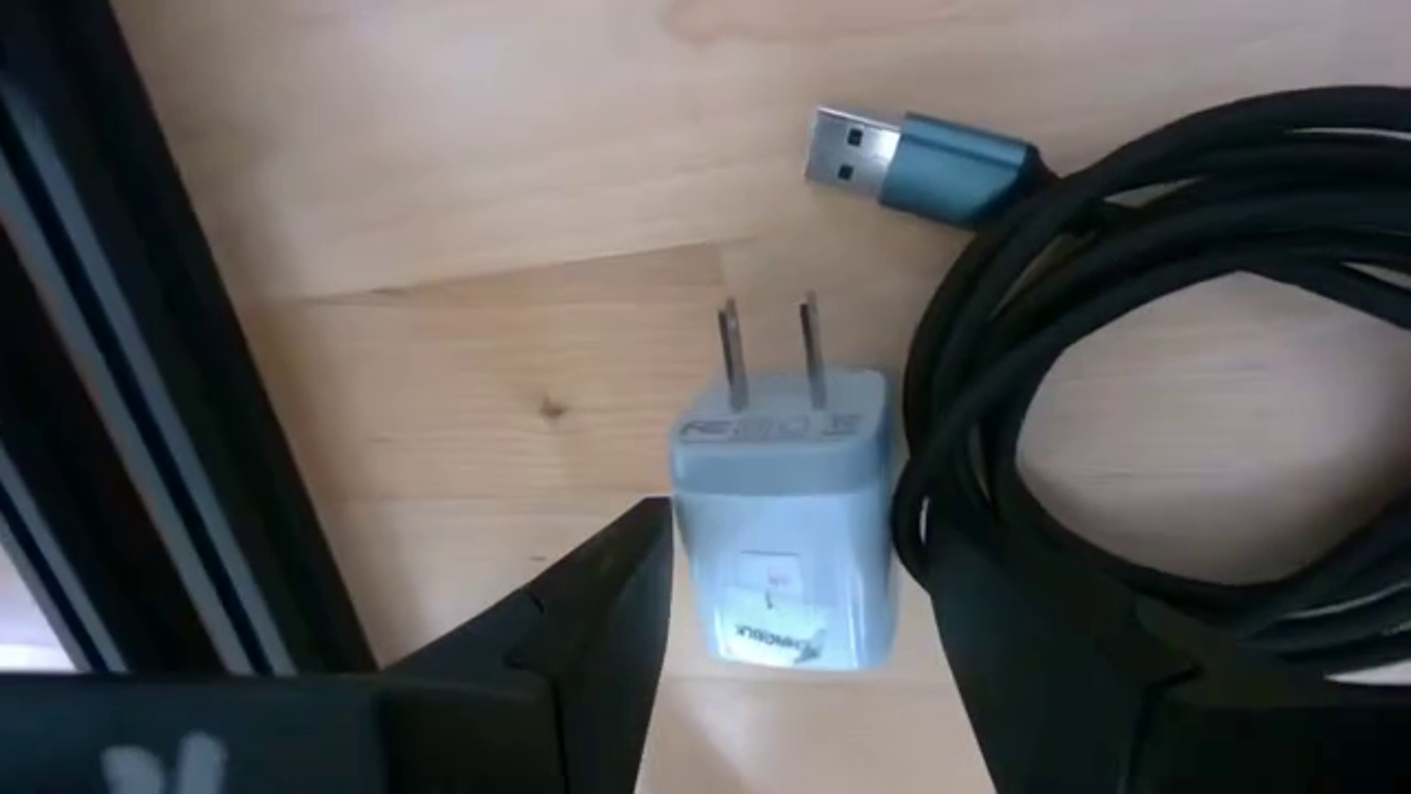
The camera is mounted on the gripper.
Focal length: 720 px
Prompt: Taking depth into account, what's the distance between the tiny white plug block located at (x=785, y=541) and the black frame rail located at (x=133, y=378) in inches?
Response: 5.3

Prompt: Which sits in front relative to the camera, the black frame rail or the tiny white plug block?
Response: tiny white plug block

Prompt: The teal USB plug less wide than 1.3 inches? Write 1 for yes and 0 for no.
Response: 1

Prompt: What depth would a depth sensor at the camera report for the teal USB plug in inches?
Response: 4.0

